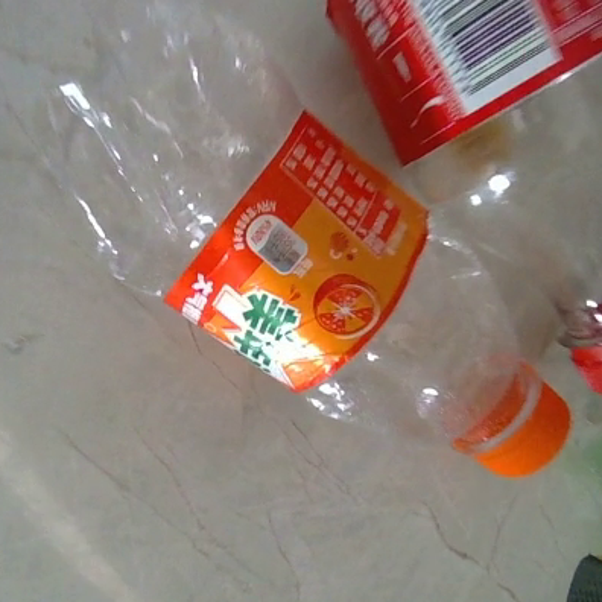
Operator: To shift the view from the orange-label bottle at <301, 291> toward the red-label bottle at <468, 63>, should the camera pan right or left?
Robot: right
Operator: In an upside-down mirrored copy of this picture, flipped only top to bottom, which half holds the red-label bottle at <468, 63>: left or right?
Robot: right
